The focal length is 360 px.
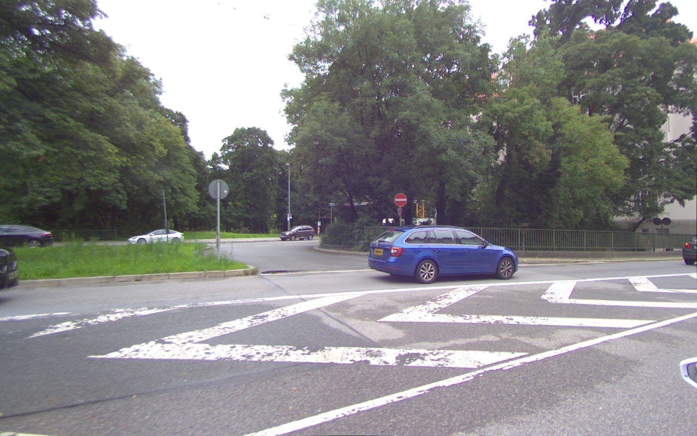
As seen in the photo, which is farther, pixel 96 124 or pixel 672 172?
pixel 672 172

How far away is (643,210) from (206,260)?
1421 inches

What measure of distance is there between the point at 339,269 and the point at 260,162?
207 feet

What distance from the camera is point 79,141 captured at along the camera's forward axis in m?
11.4

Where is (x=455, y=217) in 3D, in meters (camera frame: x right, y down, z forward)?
(6.65, -0.22, 22.72)

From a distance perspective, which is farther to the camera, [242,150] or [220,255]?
[242,150]

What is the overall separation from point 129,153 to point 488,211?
21.9m

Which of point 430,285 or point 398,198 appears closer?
point 430,285

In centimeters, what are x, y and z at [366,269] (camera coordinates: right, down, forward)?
(39, 119, 909)

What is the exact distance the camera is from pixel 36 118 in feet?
38.0

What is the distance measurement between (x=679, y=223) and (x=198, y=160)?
214 ft

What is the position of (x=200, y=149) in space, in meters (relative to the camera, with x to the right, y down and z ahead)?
(-29.45, -13.29, 69.65)

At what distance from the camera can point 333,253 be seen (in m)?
16.4

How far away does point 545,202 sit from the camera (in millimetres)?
23963

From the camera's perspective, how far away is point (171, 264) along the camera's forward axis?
1016 centimetres

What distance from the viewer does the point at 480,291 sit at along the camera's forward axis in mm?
7901

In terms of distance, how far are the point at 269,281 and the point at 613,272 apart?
11.3 metres

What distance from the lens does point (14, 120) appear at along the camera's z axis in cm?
1042

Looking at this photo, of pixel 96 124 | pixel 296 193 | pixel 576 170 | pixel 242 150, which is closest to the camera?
pixel 96 124

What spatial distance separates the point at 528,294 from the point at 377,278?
3.59 m

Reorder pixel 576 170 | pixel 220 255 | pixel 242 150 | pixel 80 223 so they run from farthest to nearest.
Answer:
pixel 242 150
pixel 80 223
pixel 576 170
pixel 220 255

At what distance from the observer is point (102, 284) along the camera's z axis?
828cm

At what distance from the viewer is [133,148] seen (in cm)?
1406
